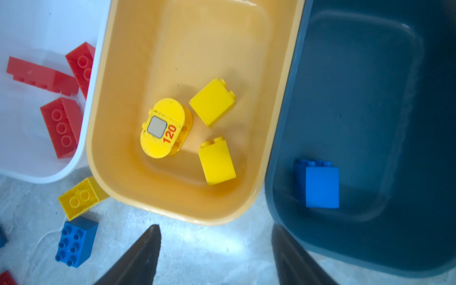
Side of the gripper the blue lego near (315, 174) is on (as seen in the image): right
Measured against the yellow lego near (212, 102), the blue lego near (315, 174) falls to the right in the image.
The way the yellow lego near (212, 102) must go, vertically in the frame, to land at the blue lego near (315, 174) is down.
